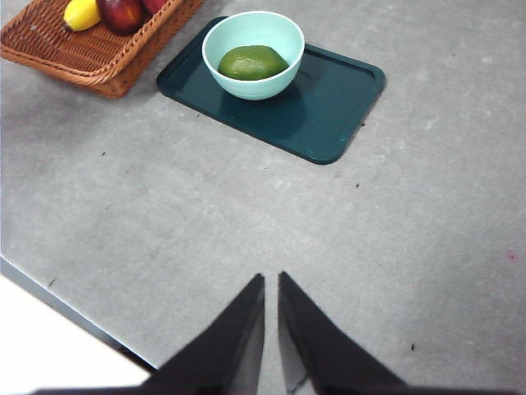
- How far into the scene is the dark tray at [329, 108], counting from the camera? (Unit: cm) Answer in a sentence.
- The distance between the lens and the dark tray at [329, 108] is 46.0 centimeters.
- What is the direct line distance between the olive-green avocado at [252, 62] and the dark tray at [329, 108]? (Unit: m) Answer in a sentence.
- Measured point to point, the olive-green avocado at [252, 62] and the dark tray at [329, 108] are 0.109 meters apart.
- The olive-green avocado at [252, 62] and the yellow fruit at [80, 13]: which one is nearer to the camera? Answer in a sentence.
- Looking at the olive-green avocado at [252, 62] and the yellow fruit at [80, 13], the camera sits closer to the olive-green avocado.
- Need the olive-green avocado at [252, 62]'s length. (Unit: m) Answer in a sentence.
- Measured end to end, the olive-green avocado at [252, 62] is approximately 0.080 meters.
